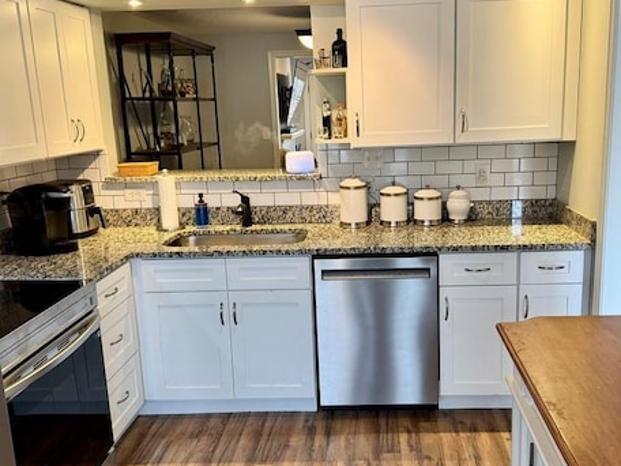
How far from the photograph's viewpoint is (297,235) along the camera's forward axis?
10.7ft

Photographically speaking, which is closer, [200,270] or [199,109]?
[200,270]

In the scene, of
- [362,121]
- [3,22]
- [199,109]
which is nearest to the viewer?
[3,22]

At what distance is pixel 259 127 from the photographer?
623cm

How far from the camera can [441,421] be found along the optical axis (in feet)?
9.49

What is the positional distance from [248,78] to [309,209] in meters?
3.20

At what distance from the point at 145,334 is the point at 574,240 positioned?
7.24ft

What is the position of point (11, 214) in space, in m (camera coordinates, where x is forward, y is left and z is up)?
(2.90, 1.45, 0.09)

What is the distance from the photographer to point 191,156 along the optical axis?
18.2ft

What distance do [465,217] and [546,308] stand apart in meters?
0.69

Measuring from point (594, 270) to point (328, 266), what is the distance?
4.28 ft

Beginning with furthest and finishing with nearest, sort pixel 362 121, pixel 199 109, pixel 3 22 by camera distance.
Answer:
1. pixel 199 109
2. pixel 362 121
3. pixel 3 22

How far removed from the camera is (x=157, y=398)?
3.09 metres

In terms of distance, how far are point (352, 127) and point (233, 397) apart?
155cm

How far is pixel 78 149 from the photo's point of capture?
314 centimetres

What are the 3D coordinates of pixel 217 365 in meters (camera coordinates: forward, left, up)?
(3.01, 0.48, -0.69)

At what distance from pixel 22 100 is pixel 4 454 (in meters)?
1.66

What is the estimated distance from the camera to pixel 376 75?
2.97m

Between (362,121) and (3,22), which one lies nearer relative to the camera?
(3,22)

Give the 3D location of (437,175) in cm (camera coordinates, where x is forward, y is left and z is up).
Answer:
(331, -74, 34)

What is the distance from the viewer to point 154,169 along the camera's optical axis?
3515 mm

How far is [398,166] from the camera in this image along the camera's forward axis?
131 inches
